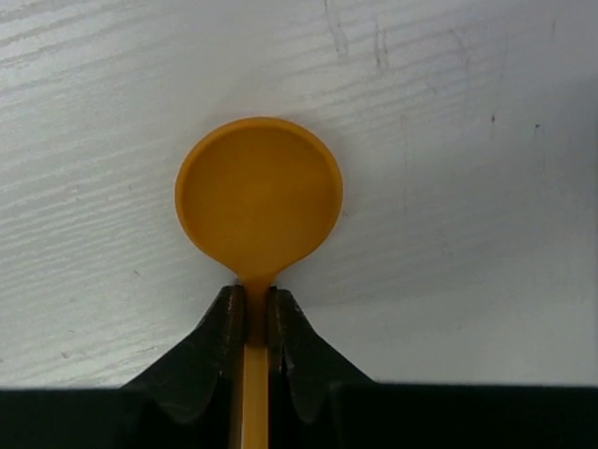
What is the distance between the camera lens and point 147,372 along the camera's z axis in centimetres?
8.7

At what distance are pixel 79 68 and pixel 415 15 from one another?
3.31 inches

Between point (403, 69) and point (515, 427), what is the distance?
11.7cm

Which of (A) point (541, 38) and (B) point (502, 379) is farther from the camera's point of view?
(B) point (502, 379)

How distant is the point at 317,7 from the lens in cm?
13.1

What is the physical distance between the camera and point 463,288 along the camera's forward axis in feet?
0.519

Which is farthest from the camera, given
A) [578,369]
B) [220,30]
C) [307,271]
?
[578,369]

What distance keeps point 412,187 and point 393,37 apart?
3.9cm

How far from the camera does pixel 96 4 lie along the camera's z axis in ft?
0.406

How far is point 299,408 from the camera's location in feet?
0.224

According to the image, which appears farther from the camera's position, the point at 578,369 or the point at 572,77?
the point at 578,369

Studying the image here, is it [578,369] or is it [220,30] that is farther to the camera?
[578,369]

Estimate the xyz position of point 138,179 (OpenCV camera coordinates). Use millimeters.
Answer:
(-42, -12, 137)

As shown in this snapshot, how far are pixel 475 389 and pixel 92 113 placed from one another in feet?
0.395

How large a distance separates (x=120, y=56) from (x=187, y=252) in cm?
5.3

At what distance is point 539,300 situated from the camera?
16.3 centimetres

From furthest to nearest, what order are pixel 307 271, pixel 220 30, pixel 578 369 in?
pixel 578 369, pixel 307 271, pixel 220 30

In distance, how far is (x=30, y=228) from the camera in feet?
0.447

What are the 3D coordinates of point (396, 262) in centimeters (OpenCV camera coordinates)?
(2.7, 1.1, 15.3)

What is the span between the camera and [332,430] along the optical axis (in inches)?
1.67

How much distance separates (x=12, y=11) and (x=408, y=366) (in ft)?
0.472

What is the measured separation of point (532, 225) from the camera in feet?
0.510

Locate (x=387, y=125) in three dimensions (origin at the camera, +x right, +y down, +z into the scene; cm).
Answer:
(2.3, -2.6, 14.2)
